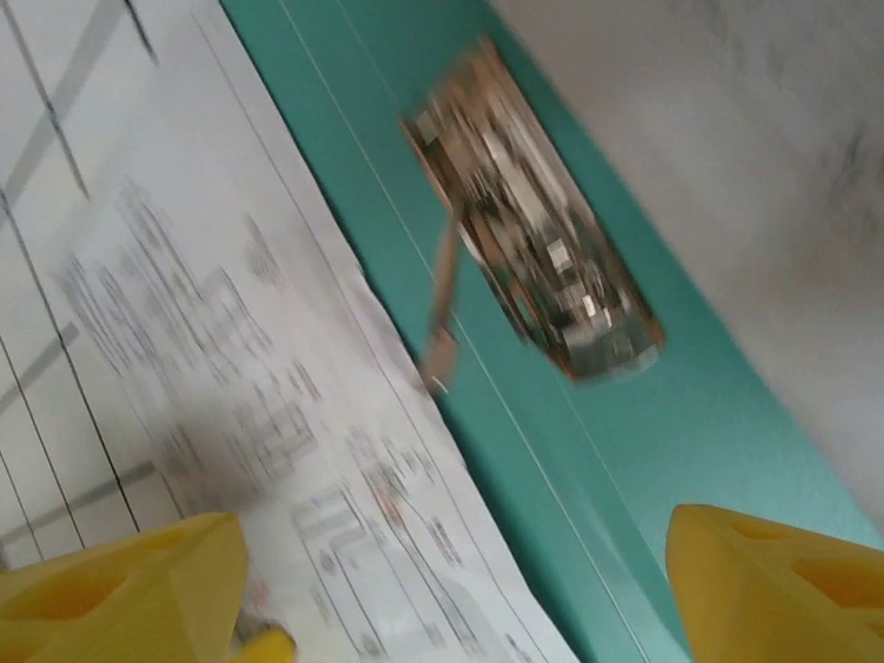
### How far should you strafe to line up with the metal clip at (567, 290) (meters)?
right by 0.034 m

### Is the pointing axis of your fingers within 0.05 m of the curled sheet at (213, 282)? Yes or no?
no

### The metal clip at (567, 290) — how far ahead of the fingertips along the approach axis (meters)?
approximately 0.078 m

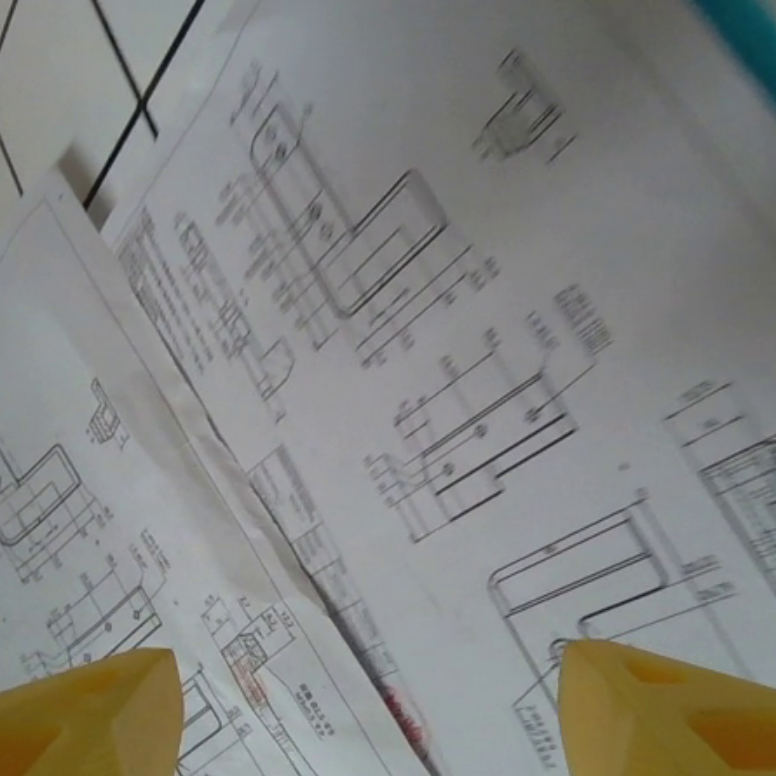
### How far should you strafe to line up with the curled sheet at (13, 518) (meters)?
left by 0.145 m

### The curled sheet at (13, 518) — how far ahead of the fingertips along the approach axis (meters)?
approximately 0.171 m

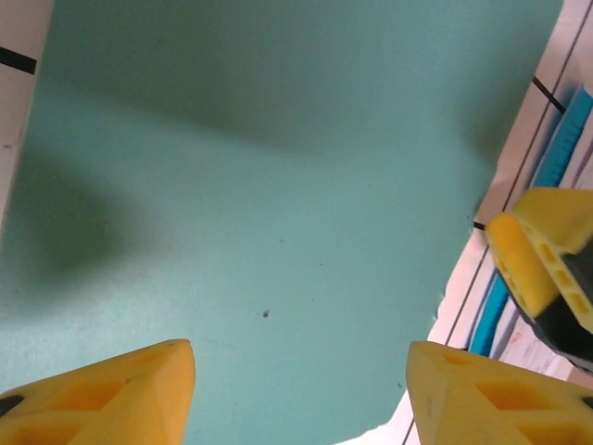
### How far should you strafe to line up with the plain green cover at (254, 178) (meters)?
left by 0.017 m

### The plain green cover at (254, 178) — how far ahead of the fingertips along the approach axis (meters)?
approximately 0.065 m

